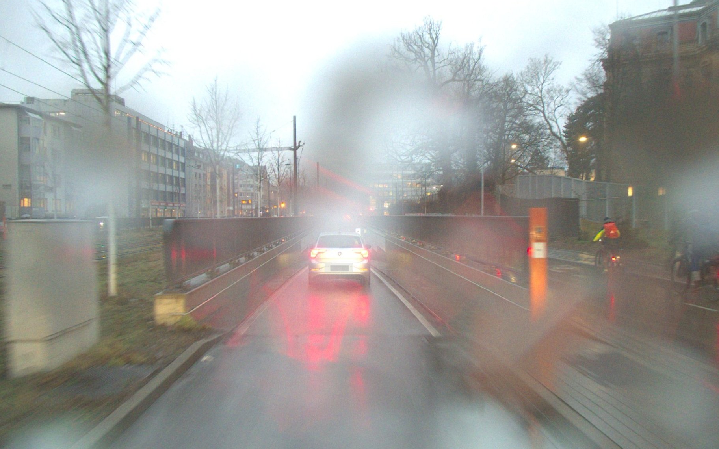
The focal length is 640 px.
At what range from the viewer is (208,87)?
20.4 m

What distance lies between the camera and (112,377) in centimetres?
603

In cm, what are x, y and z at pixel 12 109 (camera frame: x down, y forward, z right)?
(-1244, 7256, -3932)

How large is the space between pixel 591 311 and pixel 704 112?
6150 cm

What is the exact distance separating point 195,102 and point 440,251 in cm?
905

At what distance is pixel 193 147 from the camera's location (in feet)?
65.9

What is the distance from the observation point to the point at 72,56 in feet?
33.8

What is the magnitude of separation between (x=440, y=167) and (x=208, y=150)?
165 ft

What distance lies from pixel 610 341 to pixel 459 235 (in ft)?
28.7

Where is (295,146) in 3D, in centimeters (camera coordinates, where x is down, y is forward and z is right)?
(-662, 5676, -570)

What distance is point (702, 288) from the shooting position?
490 inches

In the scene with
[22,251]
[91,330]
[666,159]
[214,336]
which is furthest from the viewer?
[666,159]

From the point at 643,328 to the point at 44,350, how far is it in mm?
7235

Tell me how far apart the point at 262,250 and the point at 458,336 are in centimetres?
1189

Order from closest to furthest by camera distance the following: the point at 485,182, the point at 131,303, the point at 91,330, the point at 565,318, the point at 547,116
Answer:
the point at 91,330, the point at 565,318, the point at 131,303, the point at 485,182, the point at 547,116

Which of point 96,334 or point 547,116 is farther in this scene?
point 547,116

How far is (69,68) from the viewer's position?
10514 millimetres

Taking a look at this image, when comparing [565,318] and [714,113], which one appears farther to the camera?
[714,113]

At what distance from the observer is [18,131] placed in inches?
2868

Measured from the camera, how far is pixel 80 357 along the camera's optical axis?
6.52m

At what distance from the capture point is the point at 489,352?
749cm

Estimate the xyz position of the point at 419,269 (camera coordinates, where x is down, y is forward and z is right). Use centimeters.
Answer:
(149, 2188, 207)
